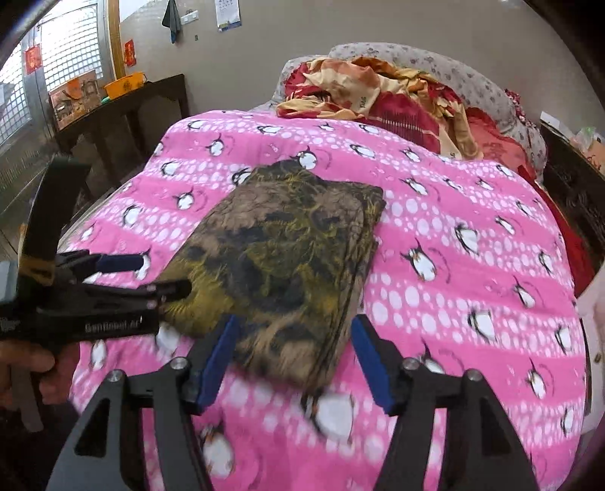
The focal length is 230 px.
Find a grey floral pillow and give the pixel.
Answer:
[435,64]

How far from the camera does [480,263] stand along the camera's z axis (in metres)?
0.262

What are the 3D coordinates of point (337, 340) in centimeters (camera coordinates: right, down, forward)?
(4.0, 7.6, 19.9)

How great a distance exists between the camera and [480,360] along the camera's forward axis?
0.597 ft

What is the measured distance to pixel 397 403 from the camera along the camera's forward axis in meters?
0.061

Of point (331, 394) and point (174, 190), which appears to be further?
point (174, 190)

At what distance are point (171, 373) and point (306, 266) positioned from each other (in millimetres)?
177

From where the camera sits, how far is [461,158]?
581mm

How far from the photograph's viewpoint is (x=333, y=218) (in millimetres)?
276

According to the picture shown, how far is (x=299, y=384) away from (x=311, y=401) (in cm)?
2.9

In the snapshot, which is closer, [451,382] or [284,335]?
[451,382]

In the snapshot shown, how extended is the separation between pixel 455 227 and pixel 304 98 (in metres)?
0.526

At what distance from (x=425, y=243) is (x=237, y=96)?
5.012ft

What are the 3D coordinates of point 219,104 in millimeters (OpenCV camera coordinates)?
(-522, -1084, 1314)

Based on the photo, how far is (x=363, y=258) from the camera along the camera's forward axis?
255 millimetres

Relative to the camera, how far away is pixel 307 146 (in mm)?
379

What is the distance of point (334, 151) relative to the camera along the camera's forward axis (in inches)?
14.59
